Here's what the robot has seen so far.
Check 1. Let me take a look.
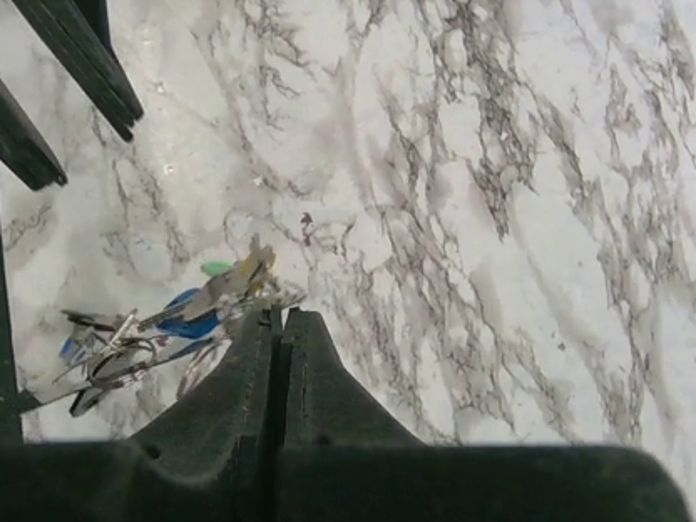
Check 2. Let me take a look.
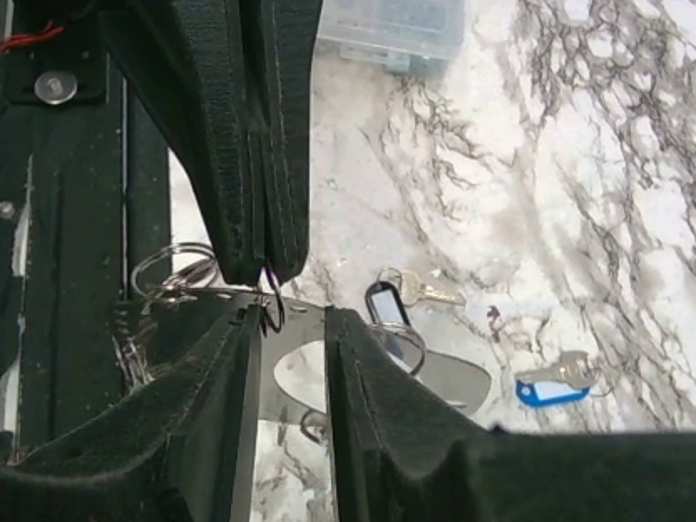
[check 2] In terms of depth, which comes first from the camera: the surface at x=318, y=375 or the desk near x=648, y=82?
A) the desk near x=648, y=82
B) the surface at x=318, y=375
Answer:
B)
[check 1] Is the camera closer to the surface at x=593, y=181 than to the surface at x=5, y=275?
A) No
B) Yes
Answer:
A)
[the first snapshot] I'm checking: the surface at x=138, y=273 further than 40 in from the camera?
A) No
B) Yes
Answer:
A)
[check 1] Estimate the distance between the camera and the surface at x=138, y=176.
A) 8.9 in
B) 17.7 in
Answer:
B)
